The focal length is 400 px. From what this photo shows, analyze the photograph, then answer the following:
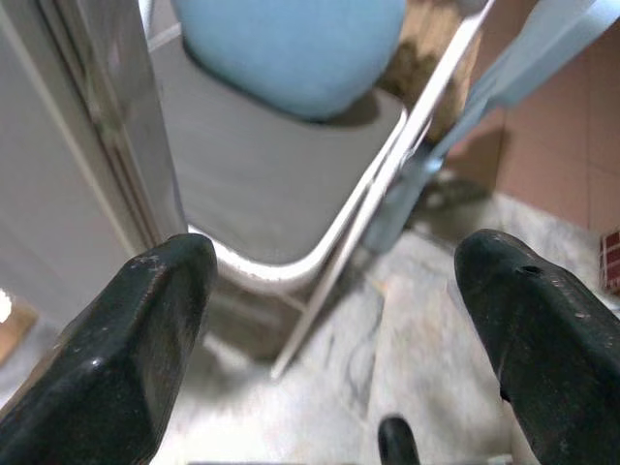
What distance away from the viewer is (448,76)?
1.518 ft

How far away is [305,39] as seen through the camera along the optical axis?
447 millimetres

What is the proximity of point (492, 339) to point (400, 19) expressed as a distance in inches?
17.43

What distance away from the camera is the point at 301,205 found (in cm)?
46.9

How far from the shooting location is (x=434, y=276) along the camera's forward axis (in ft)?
2.954

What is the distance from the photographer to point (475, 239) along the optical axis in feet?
0.310

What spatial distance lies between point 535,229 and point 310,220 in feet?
2.581

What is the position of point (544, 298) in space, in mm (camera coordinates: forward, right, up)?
(69, 41, -12)

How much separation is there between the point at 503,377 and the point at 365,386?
733 millimetres

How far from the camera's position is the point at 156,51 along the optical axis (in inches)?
21.97

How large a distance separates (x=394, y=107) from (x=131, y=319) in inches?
22.74

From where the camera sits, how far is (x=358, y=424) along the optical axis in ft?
2.373

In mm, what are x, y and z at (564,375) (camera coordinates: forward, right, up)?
(64, 42, -24)

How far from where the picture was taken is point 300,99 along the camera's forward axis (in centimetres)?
49.7

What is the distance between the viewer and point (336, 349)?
78.9 cm

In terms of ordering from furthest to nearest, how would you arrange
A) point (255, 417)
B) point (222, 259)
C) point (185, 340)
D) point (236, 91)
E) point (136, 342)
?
point (255, 417), point (236, 91), point (222, 259), point (185, 340), point (136, 342)

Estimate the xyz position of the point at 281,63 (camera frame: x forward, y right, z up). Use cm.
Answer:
(47.6, -3.7, 20.5)

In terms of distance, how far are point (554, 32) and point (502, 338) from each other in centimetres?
51.5

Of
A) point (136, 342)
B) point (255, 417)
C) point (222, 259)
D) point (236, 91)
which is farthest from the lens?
point (255, 417)

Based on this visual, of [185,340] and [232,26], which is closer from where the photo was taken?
[185,340]

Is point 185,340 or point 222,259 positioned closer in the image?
point 185,340

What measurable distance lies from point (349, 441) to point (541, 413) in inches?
28.48
